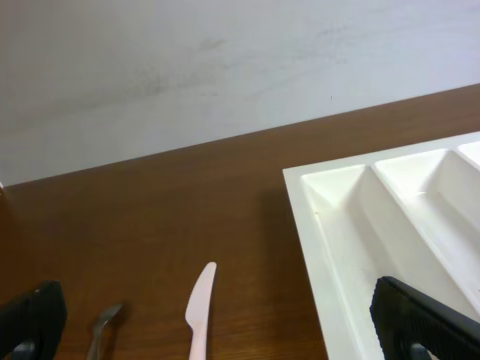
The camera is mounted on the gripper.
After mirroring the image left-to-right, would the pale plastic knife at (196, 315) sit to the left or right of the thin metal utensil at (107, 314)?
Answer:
Left.
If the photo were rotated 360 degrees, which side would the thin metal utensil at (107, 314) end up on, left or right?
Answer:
Left.
